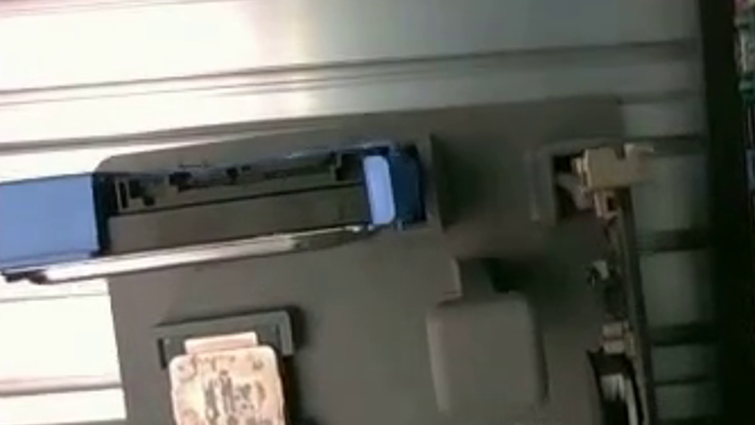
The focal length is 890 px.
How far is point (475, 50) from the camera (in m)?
0.372
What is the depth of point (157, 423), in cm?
36.6
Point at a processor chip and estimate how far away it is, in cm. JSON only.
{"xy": [229, 401], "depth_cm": 35.2}
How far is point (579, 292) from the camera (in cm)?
36.6
